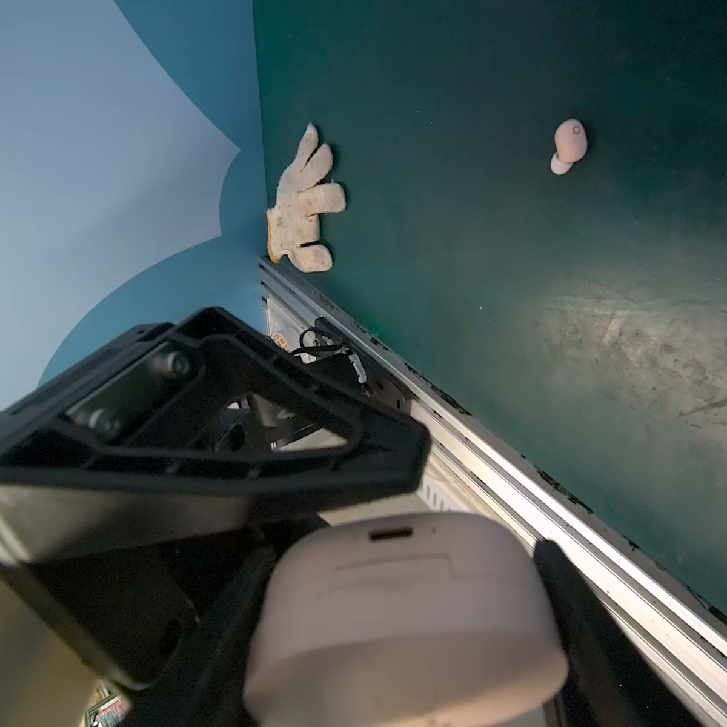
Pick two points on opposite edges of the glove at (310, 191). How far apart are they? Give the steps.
Real span ≈ 15.8 cm
Edge pixels: (293, 264), (322, 142)
Span in pixels = sqrt((322 - 293)^2 + (264 - 142)^2) = 125 px
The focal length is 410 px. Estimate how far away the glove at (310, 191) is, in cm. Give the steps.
Depth = focal length * real span / span in pixels = 410 * 15.8 / 125 = 51.8 cm
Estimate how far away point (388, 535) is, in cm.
7.7
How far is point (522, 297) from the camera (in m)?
0.30
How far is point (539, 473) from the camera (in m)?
0.34
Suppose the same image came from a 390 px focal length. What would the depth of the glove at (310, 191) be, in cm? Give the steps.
Depth = focal length * real span / span in pixels = 390 * 15.8 / 125 = 49.3 cm
